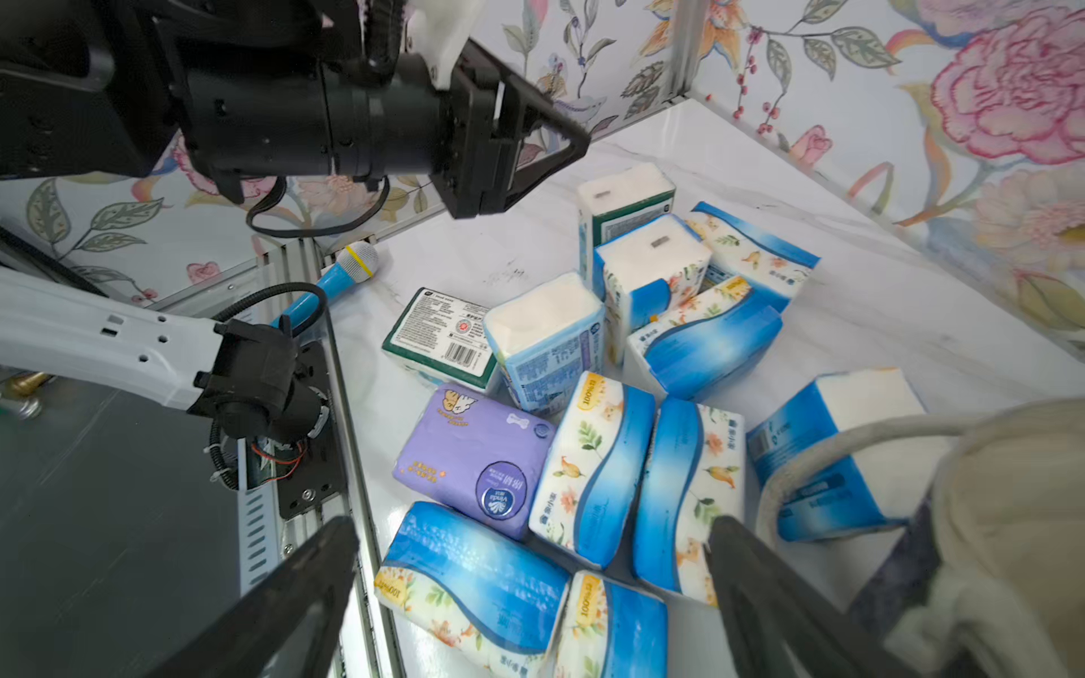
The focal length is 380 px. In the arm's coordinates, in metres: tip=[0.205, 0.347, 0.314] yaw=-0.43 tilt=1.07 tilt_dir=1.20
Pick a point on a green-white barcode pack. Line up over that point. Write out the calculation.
Green-white barcode pack: pixel (439, 334)
Spot straight below the gripper: (566, 585)
Offset right in the image ≈ -0.133 m
Offset up in the image ≈ 0.223 m
Image right, in the arm's axes = (cos(yaw), sin(yaw)) = (cos(-0.43), sin(-0.43)) = (0.909, -0.417)
Image up, in the arm's axes = (-sin(yaw), cos(yaw)) = (0.417, 0.909)
Move = offset right · image right + offset up · image up = -0.133 · (0.909, -0.417) + 0.223 · (0.417, 0.909) = (-0.028, 0.258) m
New position = tip + move = (0.205, 0.347) + (-0.028, 0.258) = (0.177, 0.605) m
Distance to move = √((-0.028)² + 0.258²) = 0.260 m
Lined up before the move (within 0.02 m)? 0.260 ≥ 0.02, so no
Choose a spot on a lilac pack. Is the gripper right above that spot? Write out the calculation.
Lilac pack: pixel (476, 459)
Spot straight below the gripper: (566, 585)
Offset right in the image ≈ -0.080 m
Offset up in the image ≈ 0.093 m
Image right, in the arm's axes = (cos(yaw), sin(yaw)) = (cos(-0.43), sin(-0.43)) = (0.909, -0.417)
Image up, in the arm's axes = (-sin(yaw), cos(yaw)) = (0.417, 0.909)
Move = offset right · image right + offset up · image up = -0.080 · (0.909, -0.417) + 0.093 · (0.417, 0.909) = (-0.034, 0.118) m
New position = tip + move = (0.205, 0.347) + (-0.034, 0.118) = (0.171, 0.465) m
Distance to move = √((-0.034)² + 0.118²) = 0.123 m
Lined up (within 0.02 m)? 0.123 ≥ 0.02, so no
